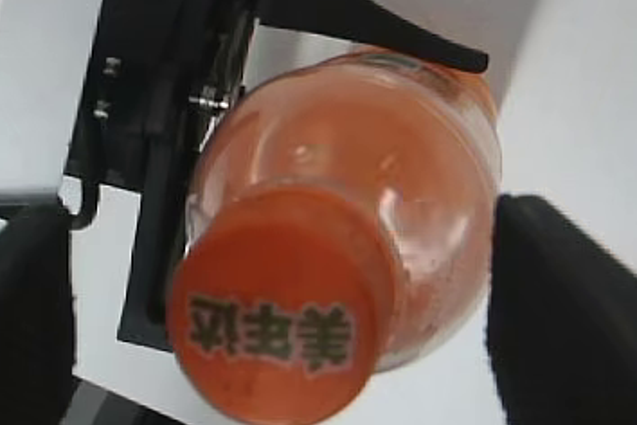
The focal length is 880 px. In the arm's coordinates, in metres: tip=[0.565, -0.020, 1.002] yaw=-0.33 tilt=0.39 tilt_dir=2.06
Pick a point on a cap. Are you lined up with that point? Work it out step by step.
Cap: at (281, 299)
Going straight down, the gripper lands at: (283, 269)
Offset right in the image: about 0.002 m
Offset up in the image: about 0.000 m
Image right, in the arm's axes = (cos(yaw), sin(yaw)) = (cos(-0.33), sin(-0.33)) = (0.946, -0.324)
Image up, in the arm's axes = (-sin(yaw), cos(yaw)) = (0.324, 0.946)
Move = offset right * image right + offset up * image up = 0.002 * (0.946, -0.324) + 0.000 * (0.324, 0.946) = (0.002, -0.001) m
Target = tip + move = (0.565, -0.020) + (0.002, -0.001) = (0.567, -0.021) m
Length of the move = sqrt(0.002^2 + (-0.001)^2) = 0.002 m
Lined up (within 0.02 m)? 0.002 < 0.02, so yes
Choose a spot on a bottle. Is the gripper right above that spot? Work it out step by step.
Bottle: at (342, 197)
Going straight down, the gripper lands at: (283, 269)
Offset right in the image: about 0.007 m
Offset up in the image: about 0.009 m
Image right, in the arm's axes = (cos(yaw), sin(yaw)) = (cos(-0.33), sin(-0.33)) = (0.946, -0.324)
Image up, in the arm's axes = (-sin(yaw), cos(yaw)) = (0.324, 0.946)
Move = offset right * image right + offset up * image up = 0.007 * (0.946, -0.324) + 0.009 * (0.324, 0.946) = (0.010, 0.006) m
Target = tip + move = (0.565, -0.020) + (0.010, 0.006) = (0.575, -0.014) m
Length of the move = sqrt(0.010^2 + 0.006^2) = 0.012 m
Lined up (within 0.02 m)? 0.012 < 0.02, so yes
